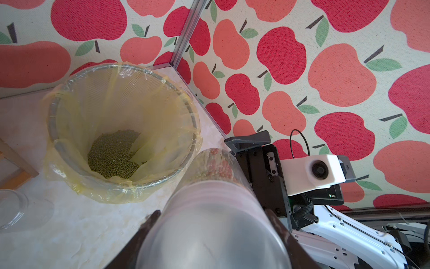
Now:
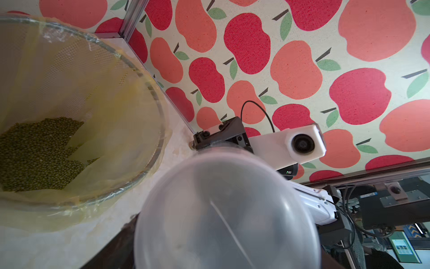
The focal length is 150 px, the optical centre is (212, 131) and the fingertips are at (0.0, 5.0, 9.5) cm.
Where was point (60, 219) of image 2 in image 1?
[120, 195]
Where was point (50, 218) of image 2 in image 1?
[114, 192]
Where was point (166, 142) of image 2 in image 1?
[197, 148]
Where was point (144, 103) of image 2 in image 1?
[181, 116]
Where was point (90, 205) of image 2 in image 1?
[138, 189]
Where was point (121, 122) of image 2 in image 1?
[165, 132]
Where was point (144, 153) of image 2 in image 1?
[179, 156]
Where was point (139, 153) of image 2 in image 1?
[176, 156]
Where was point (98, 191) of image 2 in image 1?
[144, 180]
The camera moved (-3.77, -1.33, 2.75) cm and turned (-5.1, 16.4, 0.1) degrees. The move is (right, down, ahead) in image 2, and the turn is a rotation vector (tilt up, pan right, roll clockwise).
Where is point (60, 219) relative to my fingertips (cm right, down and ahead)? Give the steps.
In image 1: (120, 195)
Lens distortion: small, but non-square pixels can throw off triangulation
Depth by eye ≈ 14.4 cm
Right of the camera ≈ -14.6 cm
Down from the camera ≈ 7.9 cm
Offset = (right, down, depth) - fingertips = (-14.6, 7.9, 14.4) - (0.0, 5.0, 9.5) = (-14.6, 2.9, 4.9) cm
Between the fingers? no
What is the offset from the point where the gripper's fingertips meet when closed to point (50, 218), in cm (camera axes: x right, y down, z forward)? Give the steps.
In image 1: (114, 192)
Lens distortion: small
With the camera's turn undone = (114, 192) rotated by (5.1, -16.4, -0.1) degrees = (42, 192)
Disparity in y = 192 - 218 = -26 px
Pixels from centre = 192 - 131 = 61 px
Depth = (focal length · move down - pixels from centre · move ahead) / disparity = (150 · (-1.33) - 61 · 2.75) / (-26) = (-199.5 - 167.75) / (-26) = -367.25 / (-26) = 14.1 cm
Right of the camera ≈ -15.2 cm
Down from the camera ≈ 7.5 cm
Offset = (right, down, depth) - fingertips = (-15.2, 7.5, 14.1) - (0.0, 5.0, 9.5) = (-15.2, 2.5, 4.6) cm
Between the fingers? no
